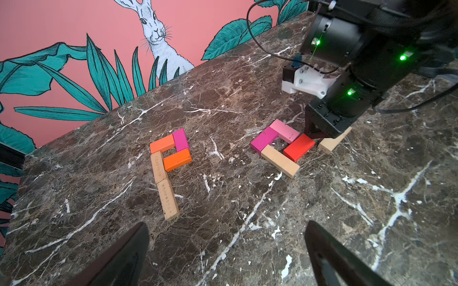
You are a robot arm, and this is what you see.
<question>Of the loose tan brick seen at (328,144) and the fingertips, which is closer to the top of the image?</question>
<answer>The loose tan brick seen at (328,144).</answer>
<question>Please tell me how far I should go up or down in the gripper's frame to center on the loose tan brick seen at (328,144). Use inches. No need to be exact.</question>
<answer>3 inches down.</answer>
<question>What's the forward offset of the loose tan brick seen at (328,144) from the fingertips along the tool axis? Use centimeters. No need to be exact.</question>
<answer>About 22 centimeters.</answer>
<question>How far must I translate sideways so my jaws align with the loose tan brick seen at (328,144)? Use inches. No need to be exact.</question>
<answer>8 inches right.</answer>
